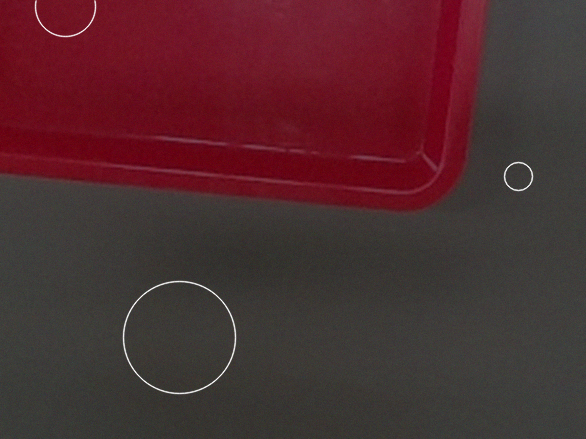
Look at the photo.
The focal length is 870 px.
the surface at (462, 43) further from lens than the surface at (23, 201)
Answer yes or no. No
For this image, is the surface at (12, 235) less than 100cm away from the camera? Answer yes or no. Yes
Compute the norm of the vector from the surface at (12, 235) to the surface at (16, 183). Around 3.6cm
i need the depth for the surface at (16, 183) Around 56.9cm
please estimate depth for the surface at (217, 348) Around 60.1cm
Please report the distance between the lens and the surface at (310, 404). Around 61.1cm
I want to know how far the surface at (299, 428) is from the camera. Around 61.8cm
